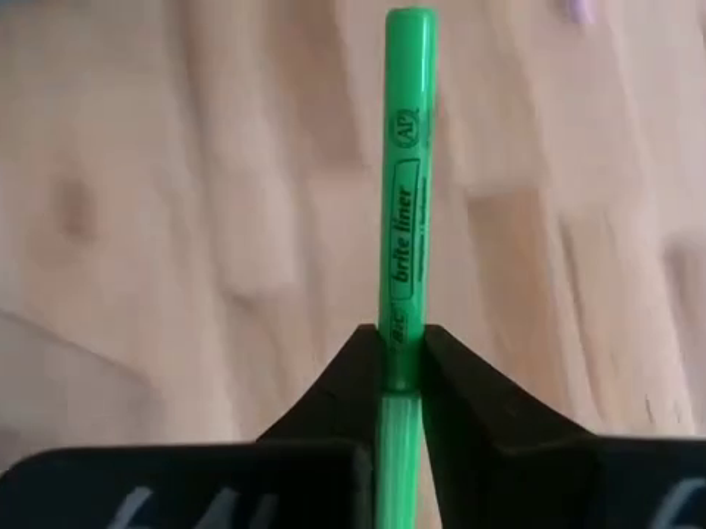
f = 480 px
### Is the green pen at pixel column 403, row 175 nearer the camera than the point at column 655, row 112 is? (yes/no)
Yes.

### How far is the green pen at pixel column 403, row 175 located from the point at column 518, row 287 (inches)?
6.4 inches.

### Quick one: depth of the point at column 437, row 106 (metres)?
0.238 metres.

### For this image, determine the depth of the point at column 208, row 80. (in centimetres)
24.3 centimetres.

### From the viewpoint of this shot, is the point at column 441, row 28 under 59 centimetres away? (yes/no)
Yes.

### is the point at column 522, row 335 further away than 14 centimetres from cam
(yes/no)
Yes.

